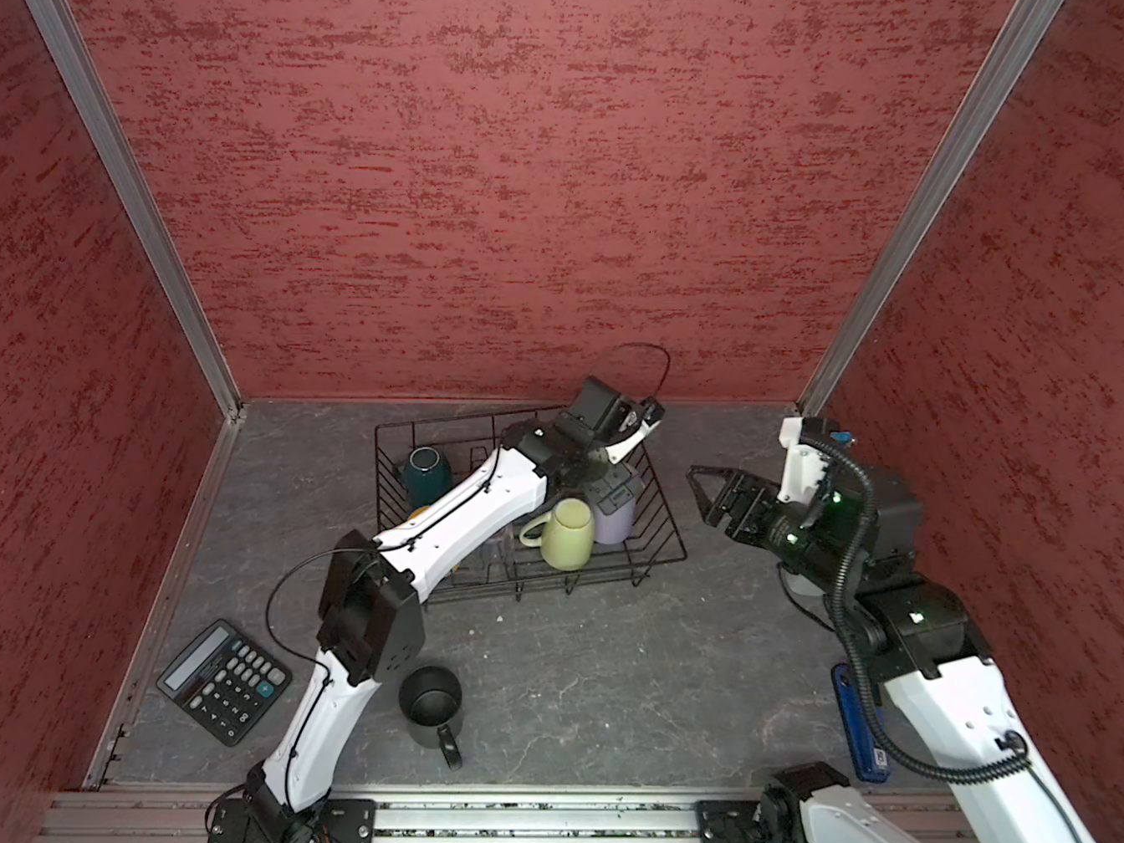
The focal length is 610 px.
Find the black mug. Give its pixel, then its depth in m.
(431, 697), 0.852 m
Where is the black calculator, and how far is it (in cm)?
(227, 682), 85.3 cm
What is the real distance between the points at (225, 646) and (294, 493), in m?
0.30
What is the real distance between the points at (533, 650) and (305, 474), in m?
0.53
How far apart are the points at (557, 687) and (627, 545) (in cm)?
26.5
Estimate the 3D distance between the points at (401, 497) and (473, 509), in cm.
48.2
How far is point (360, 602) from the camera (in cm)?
57.3
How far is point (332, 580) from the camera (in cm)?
56.8
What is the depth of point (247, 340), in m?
1.16
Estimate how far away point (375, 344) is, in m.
1.16
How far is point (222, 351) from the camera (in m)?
1.18
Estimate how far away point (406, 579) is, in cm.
52.8
